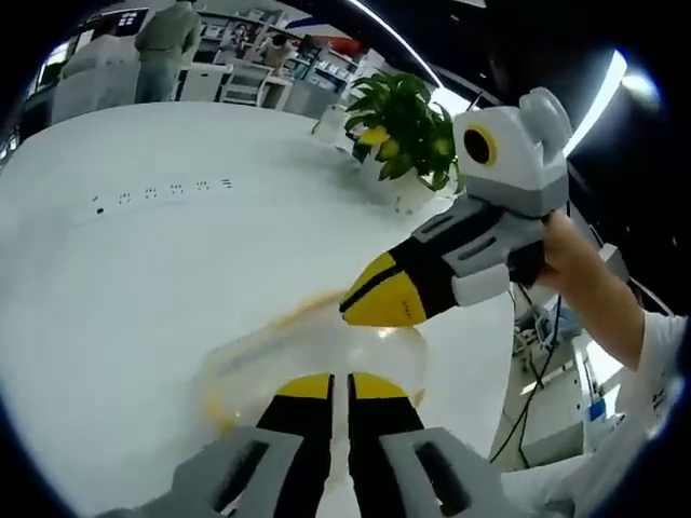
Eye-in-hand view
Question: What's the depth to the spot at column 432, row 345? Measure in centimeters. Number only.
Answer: 30.8

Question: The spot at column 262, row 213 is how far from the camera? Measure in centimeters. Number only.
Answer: 31.4

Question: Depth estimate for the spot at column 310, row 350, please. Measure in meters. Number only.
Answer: 0.217

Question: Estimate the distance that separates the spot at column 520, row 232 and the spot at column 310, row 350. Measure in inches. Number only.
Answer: 8.1

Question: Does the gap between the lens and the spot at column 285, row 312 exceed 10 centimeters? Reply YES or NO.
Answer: YES

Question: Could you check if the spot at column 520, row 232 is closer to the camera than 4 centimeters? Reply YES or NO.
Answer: NO

